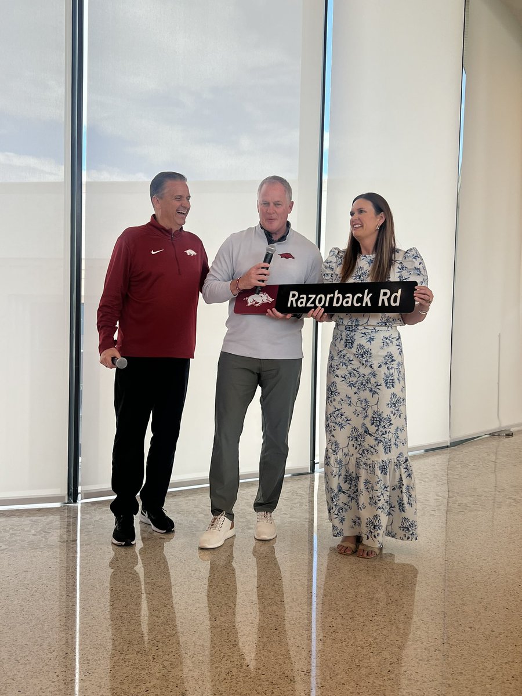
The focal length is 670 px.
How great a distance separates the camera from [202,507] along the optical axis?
330 cm

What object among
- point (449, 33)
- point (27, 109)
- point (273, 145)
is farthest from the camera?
point (449, 33)

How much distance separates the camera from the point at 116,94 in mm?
3314

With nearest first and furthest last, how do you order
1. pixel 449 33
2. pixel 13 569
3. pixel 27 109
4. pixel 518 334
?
pixel 13 569, pixel 27 109, pixel 449 33, pixel 518 334

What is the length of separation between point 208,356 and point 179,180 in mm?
1209

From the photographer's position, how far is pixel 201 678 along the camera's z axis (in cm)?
170

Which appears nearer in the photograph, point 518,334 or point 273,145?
point 273,145

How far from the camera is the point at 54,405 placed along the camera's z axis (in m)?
3.29

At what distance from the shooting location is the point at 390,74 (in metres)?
4.34

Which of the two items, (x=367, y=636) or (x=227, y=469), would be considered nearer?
(x=367, y=636)

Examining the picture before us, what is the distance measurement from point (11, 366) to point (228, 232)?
4.42 ft

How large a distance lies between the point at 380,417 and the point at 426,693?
3.53 feet

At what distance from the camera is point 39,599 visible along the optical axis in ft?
7.17

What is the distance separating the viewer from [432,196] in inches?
184

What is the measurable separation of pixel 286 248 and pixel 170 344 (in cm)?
62

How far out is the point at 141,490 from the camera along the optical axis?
2.93 meters

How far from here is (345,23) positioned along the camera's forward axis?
4.06m

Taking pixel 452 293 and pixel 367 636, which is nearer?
pixel 367 636

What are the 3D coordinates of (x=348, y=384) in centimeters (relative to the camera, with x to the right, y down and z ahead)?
(34, 14, 262)

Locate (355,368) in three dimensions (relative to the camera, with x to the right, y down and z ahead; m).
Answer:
(0.37, 0.08, 2.61)

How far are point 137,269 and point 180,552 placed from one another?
114 centimetres

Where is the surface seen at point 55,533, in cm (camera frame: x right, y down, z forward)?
(-88, 80, 287)

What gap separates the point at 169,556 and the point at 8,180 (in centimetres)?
186
